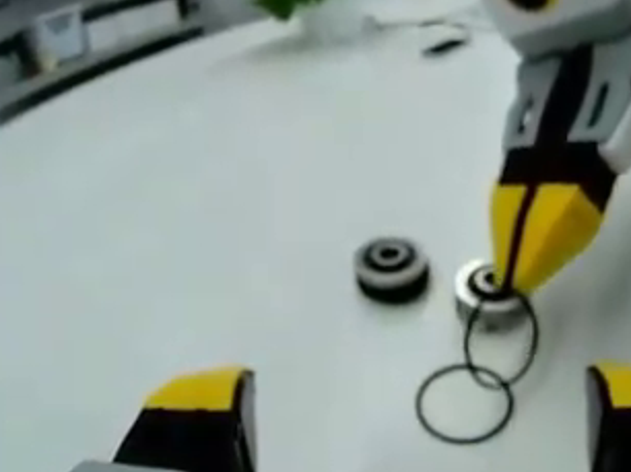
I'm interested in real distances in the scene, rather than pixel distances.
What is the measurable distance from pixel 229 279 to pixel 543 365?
19.4cm

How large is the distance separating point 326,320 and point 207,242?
12.7 centimetres

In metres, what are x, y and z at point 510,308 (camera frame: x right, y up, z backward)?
(0.093, -0.038, -0.197)

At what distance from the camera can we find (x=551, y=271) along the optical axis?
158 millimetres

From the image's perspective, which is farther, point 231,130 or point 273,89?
point 273,89

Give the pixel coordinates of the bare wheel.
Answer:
[489, 291]

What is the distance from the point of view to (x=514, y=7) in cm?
16.9

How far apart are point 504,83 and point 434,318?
414 mm

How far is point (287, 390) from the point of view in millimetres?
208

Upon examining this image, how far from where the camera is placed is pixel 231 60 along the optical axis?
867 mm

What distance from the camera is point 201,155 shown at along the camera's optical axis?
46.4cm

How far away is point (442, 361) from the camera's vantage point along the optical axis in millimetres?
203

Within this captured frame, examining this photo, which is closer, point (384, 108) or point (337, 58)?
point (384, 108)

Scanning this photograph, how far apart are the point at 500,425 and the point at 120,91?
907mm

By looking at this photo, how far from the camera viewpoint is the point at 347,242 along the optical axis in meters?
0.296

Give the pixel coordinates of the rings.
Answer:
(469, 400)

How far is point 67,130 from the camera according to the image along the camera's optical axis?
66.2cm

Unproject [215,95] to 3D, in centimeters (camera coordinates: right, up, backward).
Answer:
(-16.3, 21.1, -64.9)

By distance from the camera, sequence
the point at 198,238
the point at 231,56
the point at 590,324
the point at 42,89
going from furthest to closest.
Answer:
1. the point at 42,89
2. the point at 231,56
3. the point at 198,238
4. the point at 590,324
